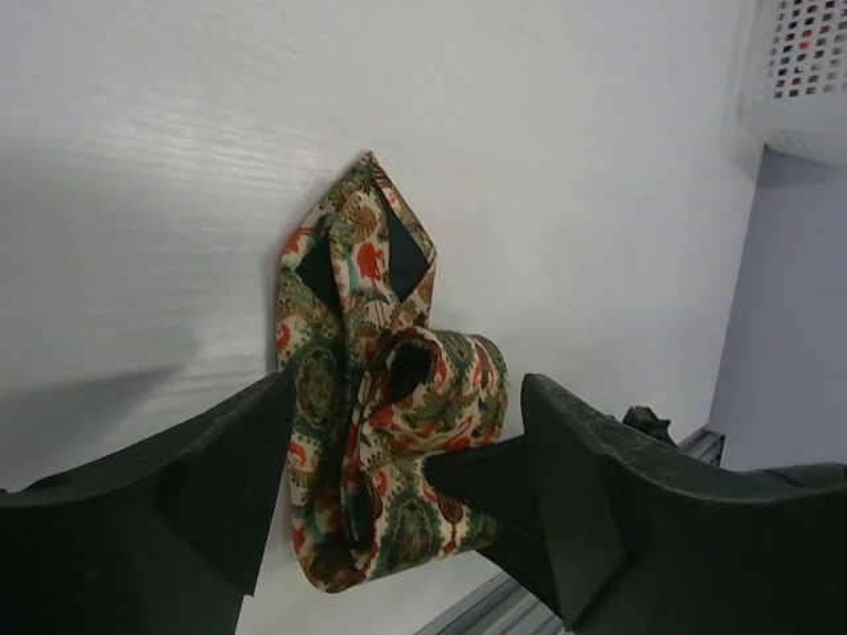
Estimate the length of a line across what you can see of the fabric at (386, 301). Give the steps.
True size ≈ 15.1 cm
Edge pixels: (374, 158), (409, 566)
Size in the image = √((409 − 374)² + (566 − 158)²) = 409 px
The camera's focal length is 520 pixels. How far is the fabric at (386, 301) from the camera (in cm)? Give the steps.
Depth = focal length × true size ÷ size in the image = 520 × 15.1 ÷ 409 = 19.2 cm
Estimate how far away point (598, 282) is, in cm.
36.3
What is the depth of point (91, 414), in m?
0.141
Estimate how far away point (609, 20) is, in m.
0.305
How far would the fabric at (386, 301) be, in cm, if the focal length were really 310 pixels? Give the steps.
Depth = focal length × true size ÷ size in the image = 310 × 15.1 ÷ 409 = 11.4 cm
